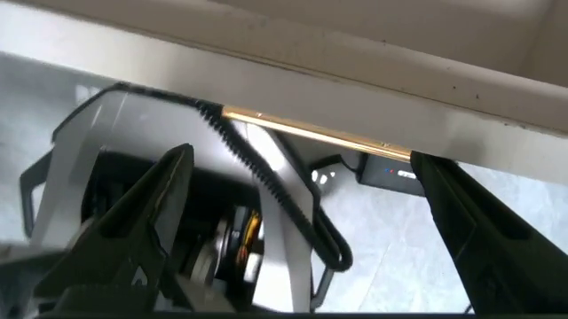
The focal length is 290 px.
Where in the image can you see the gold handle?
(311, 133)

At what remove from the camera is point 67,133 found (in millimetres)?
486

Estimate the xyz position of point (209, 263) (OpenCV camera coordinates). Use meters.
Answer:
(-0.104, 0.149, 0.412)

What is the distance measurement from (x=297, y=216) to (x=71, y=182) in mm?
410

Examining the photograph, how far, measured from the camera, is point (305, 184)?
0.49m

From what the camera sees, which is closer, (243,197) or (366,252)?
(243,197)

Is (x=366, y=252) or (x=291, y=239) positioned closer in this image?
(x=291, y=239)

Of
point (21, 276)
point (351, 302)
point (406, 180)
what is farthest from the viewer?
point (351, 302)

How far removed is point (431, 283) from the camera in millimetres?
858

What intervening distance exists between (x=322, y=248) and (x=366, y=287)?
493 millimetres

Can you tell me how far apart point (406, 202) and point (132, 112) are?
65.5cm

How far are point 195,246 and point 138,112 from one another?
0.747ft

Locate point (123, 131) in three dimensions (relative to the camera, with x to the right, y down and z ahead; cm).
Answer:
(-25.7, -4.5, 46.8)

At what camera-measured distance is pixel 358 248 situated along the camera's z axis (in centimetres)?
82.5

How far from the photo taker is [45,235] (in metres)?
0.56

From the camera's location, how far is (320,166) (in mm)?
728

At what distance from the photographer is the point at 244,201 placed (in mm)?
499

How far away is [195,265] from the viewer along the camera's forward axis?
1.249 ft
